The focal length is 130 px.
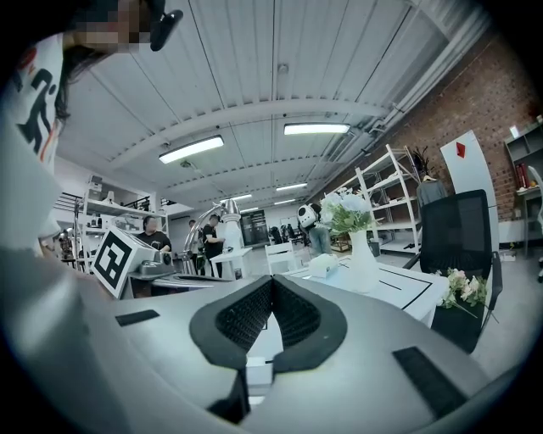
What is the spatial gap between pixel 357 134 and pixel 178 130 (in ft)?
11.01

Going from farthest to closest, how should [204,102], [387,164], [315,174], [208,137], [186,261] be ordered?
[315,174] → [387,164] → [208,137] → [204,102] → [186,261]

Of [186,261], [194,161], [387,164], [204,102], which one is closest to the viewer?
[186,261]

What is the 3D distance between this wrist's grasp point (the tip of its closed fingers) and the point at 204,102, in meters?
2.18

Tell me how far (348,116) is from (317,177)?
276.1 cm

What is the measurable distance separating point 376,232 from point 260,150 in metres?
3.11

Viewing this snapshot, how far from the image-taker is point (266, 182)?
14.997 ft

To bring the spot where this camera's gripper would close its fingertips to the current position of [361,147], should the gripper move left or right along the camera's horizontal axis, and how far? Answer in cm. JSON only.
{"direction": "right", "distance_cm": 219.0}

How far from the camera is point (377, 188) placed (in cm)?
222.2

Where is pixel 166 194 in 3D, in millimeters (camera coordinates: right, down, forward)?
(-3402, -547, 3409)

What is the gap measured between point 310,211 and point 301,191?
2723 millimetres

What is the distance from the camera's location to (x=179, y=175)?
2.94 m

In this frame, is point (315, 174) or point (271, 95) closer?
point (271, 95)

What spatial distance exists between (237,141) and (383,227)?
334.6 centimetres

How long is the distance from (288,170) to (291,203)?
1.24 meters

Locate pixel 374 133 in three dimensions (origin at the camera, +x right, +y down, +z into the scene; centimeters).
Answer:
(218.8, -168.3, 207.1)

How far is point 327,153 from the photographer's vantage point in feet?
10.66

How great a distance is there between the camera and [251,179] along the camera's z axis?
4.21 meters

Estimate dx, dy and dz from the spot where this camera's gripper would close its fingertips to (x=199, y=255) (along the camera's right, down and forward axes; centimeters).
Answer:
(-148.0, 84.5, 222.5)

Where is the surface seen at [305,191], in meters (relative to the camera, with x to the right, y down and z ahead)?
(1.204, -0.736, 4.691)

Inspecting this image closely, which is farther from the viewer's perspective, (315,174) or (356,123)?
(315,174)

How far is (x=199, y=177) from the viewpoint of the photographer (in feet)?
11.09

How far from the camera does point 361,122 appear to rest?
2.12 meters

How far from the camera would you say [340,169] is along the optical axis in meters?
3.94

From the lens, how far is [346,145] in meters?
2.59

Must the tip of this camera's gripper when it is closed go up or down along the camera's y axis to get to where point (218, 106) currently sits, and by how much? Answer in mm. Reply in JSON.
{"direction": "up", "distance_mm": 1566}
